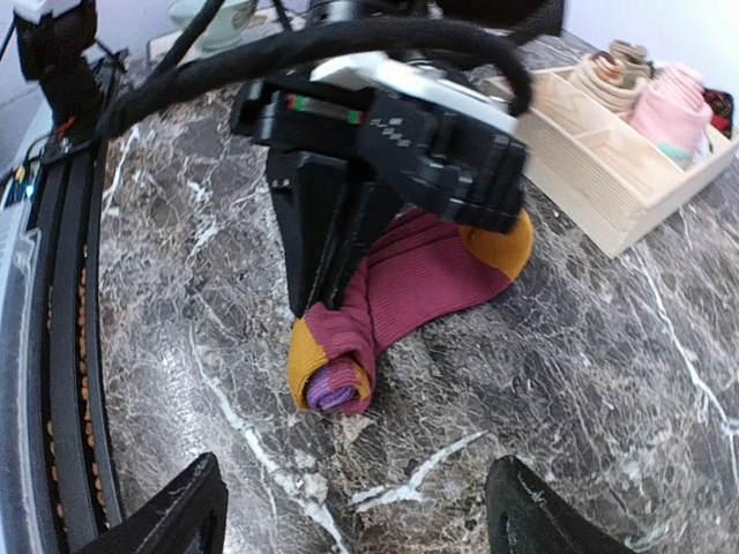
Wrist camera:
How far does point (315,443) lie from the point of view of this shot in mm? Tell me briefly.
Measured from the camera, point (315,443) is 173 mm away.
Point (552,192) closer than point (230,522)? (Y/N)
N.
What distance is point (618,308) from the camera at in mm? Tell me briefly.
The distance from the camera to point (618,308) is 215 mm.
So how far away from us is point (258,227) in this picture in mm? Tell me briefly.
From where the picture was taken, point (258,227) is about 251 mm away.
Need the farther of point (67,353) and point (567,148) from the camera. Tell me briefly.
Of point (67,353) and point (567,148), the one farther from the camera is point (567,148).
